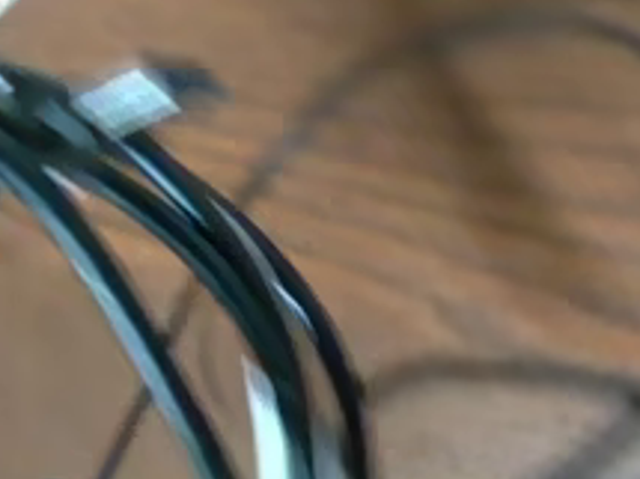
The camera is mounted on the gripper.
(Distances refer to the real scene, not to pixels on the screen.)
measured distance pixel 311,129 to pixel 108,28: 130 mm
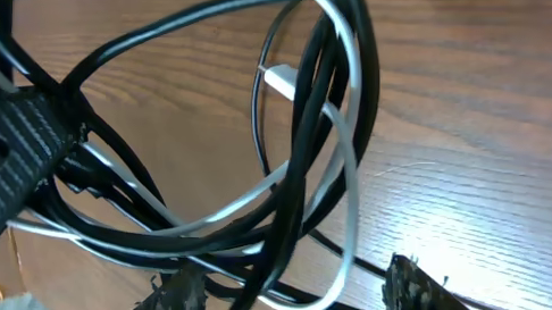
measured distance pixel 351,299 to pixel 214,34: 247 mm
